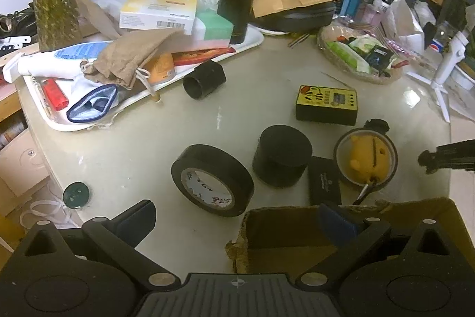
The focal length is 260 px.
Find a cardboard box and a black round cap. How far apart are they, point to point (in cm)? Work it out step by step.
Cardboard box: at (295, 239), depth: about 20.9 cm
Black round cap: at (283, 159), depth: about 25.0 cm
Difference in the image plane: about 6.7 cm
Depth difference = 25.0 - 20.9 = 4.1 cm
Total distance = sqrt(difference in the image plane^2 + depth difference^2) = sqrt(6.7^2 + 4.1^2) = 7.9 cm
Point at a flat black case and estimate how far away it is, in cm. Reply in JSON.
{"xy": [324, 185], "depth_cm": 26.8}
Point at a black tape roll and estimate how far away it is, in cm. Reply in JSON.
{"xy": [212, 180], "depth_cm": 20.7}
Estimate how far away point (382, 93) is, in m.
0.468
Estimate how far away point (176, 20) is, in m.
0.327
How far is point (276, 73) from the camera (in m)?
0.438
